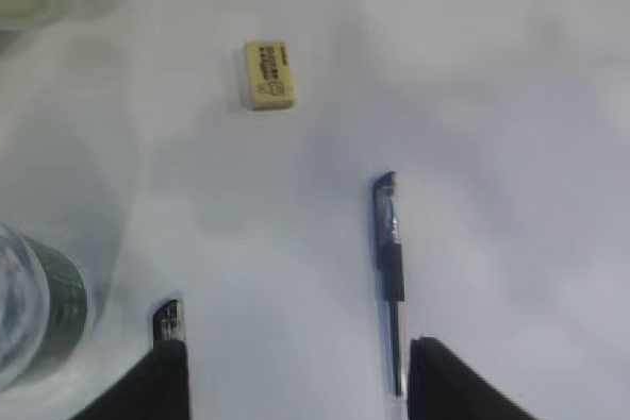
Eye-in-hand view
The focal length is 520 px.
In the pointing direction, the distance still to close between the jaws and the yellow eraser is 179 mm.
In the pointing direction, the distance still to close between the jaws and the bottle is 26 mm.
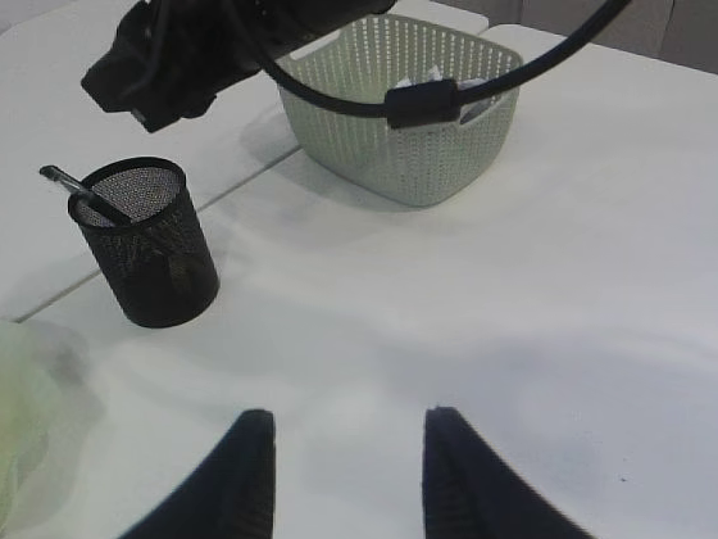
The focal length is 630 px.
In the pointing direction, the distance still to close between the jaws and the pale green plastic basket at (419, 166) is 421 mm.
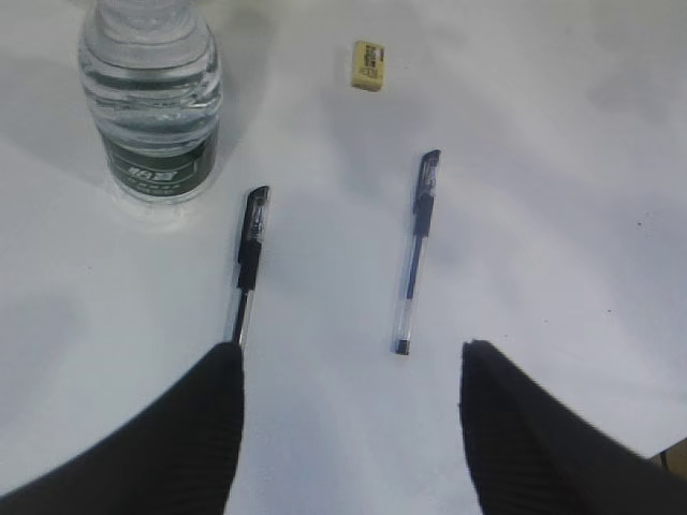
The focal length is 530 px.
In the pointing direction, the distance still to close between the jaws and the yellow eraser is 308 mm.
